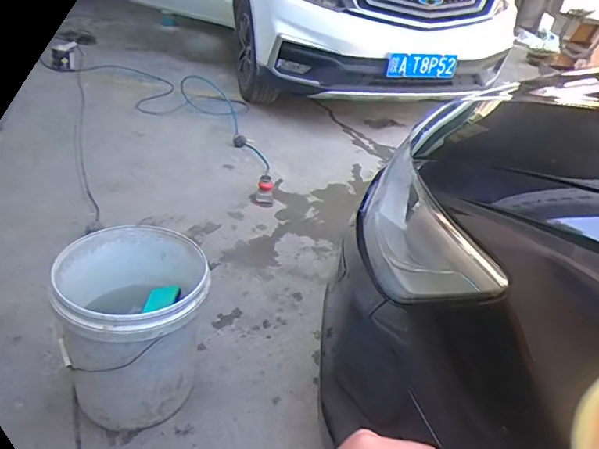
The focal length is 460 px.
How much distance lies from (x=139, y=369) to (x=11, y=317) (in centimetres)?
65.4

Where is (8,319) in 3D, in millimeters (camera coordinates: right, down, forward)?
(-848, 277, 1336)

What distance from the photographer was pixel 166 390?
103.9cm

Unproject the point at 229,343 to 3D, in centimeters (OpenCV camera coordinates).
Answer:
(-20.7, 35.0, 135.4)

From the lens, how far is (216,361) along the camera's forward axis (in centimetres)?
128.8

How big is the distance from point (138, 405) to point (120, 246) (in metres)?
0.36

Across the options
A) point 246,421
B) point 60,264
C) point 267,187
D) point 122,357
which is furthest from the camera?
point 267,187

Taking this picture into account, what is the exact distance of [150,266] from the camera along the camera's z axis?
1.12 meters

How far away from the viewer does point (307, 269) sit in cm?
180.7

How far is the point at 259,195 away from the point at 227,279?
0.59 m

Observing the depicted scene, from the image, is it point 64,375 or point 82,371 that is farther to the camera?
point 64,375

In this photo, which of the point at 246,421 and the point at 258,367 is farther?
the point at 258,367

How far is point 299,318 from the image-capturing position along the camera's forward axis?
1472mm

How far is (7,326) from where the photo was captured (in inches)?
51.48

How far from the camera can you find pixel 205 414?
1136mm

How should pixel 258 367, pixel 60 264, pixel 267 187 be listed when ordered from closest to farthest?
pixel 60 264 → pixel 258 367 → pixel 267 187

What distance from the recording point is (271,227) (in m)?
1.99

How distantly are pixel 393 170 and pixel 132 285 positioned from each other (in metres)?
0.70

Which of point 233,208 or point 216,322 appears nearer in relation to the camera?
point 216,322

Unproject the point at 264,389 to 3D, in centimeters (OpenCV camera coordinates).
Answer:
(-9.4, 44.5, 123.7)

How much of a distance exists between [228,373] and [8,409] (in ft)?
1.70

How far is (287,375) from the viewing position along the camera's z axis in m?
1.28

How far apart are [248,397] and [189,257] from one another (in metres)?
0.40
